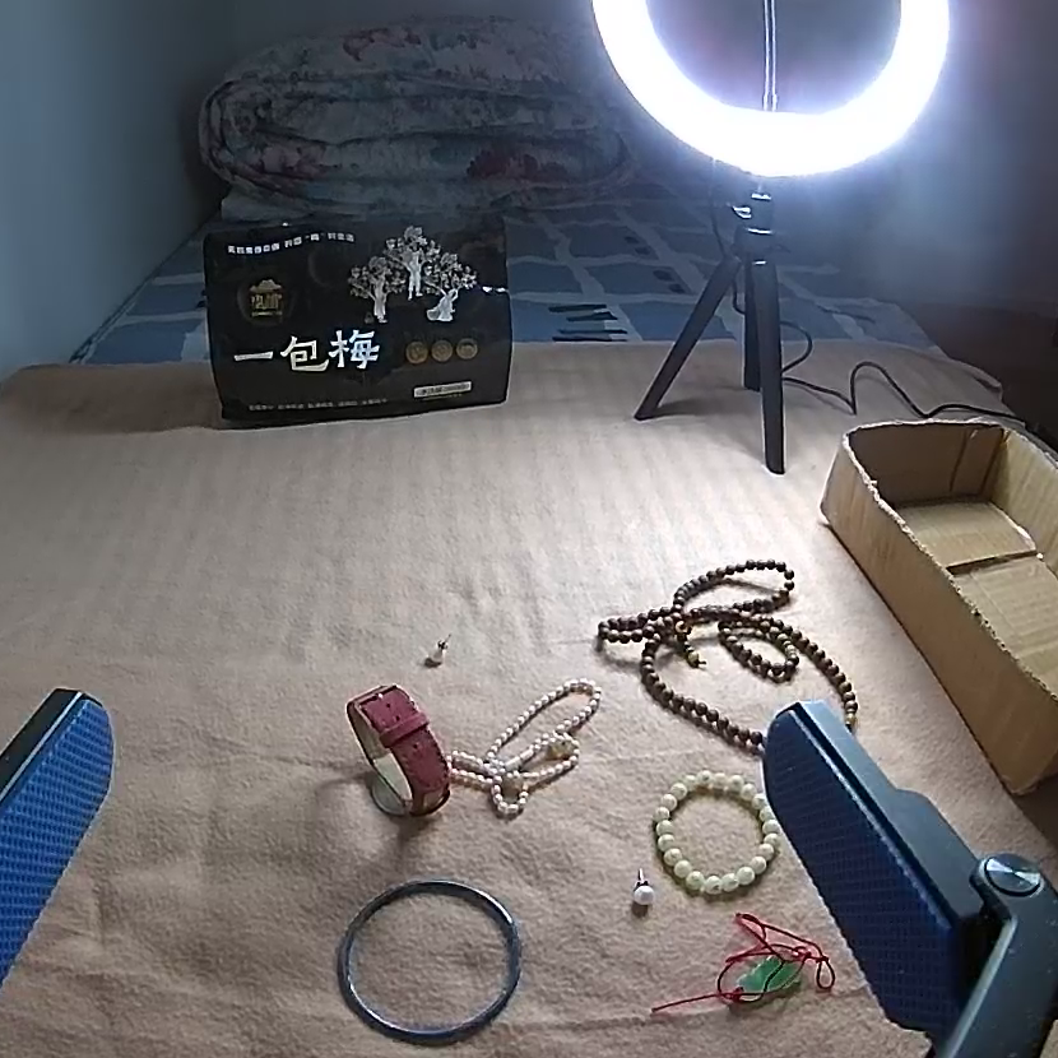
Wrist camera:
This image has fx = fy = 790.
how long the black snack bag is?
Answer: 23.6 centimetres
Verify: width of the black snack bag > 30 centimetres? (yes/no)
Answer: no
Which is the more distant of the red-strapped watch and the tripod?
Answer: the tripod
Which is at less depth: the folded quilt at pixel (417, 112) or the tan blanket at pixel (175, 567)?
Answer: the tan blanket
